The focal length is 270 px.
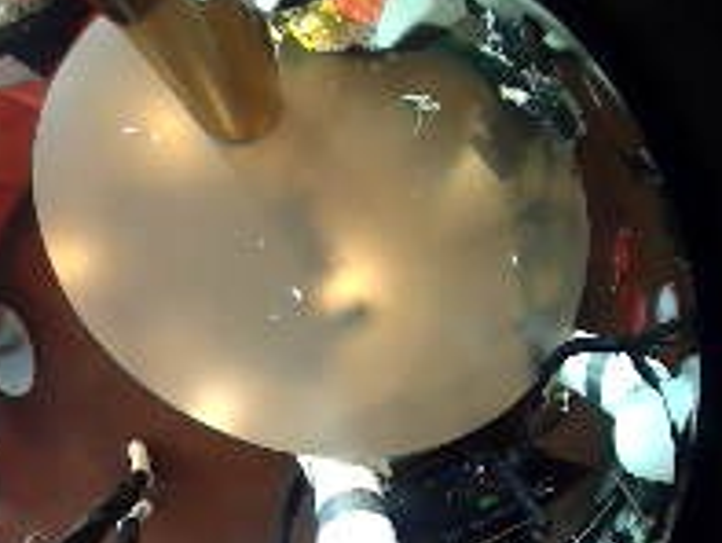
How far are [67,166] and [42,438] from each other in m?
1.805

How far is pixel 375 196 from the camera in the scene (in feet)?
1.124

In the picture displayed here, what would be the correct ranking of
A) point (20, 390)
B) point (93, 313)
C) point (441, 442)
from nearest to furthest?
point (93, 313), point (441, 442), point (20, 390)

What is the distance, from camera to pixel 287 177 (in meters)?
0.317

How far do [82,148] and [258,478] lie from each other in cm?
140.1

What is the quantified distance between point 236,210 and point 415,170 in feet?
0.712

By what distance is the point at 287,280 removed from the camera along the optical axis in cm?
31.1

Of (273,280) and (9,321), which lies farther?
(9,321)

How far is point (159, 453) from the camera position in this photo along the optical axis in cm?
86.2

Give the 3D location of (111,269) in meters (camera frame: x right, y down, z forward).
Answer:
(-0.295, -0.025, 0.251)

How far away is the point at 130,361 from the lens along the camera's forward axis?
25.0 centimetres

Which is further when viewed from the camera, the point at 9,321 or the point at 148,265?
the point at 9,321

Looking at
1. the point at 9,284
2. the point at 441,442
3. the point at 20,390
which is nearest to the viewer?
the point at 441,442

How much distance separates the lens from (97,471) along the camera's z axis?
0.721m

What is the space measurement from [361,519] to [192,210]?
0.406 metres

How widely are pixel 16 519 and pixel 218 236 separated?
320.4 cm

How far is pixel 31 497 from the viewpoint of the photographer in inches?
17.96

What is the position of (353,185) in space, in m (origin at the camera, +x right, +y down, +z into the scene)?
(-0.003, -0.097, 0.336)

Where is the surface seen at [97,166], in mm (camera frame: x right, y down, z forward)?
(-307, -173, 253)

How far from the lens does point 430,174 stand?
36.4 centimetres

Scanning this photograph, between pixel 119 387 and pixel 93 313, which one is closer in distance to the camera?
pixel 93 313

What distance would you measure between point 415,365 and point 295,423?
0.169m

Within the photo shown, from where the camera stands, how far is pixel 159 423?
88.1 centimetres
